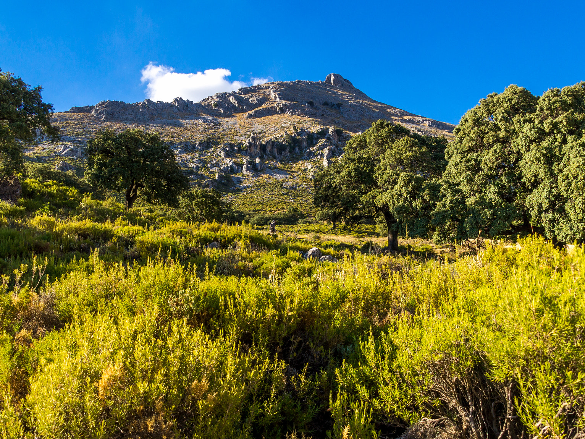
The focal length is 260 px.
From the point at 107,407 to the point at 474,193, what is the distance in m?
17.7

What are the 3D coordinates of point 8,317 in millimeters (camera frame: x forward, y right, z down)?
(2704, -3268, 1121)

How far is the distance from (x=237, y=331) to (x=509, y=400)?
2.44 metres

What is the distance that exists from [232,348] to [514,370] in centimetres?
237

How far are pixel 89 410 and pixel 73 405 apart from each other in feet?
0.38

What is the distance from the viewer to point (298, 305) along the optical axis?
3.56 metres

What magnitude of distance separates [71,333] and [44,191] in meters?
13.5

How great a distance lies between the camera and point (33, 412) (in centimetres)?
153

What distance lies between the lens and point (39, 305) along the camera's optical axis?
2.96 metres

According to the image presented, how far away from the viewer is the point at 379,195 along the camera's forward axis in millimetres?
18858

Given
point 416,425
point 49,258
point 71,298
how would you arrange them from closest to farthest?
1. point 416,425
2. point 71,298
3. point 49,258

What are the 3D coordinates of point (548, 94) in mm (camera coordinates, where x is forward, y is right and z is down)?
(15463, 13440, -6686)

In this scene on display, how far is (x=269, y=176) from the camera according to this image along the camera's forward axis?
78936 millimetres

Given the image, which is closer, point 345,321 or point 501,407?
point 501,407

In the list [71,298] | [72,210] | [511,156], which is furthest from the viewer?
[511,156]

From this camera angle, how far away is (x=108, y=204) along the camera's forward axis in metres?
11.7

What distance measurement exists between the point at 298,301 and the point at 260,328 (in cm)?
64

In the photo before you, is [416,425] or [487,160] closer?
[416,425]

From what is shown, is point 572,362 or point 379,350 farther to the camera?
point 379,350

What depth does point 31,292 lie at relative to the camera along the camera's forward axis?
3025 millimetres

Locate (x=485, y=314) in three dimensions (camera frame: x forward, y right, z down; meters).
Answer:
(2.75, 1.84, 0.92)

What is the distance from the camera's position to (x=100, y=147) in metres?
17.8

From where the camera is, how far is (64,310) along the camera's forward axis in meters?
2.95
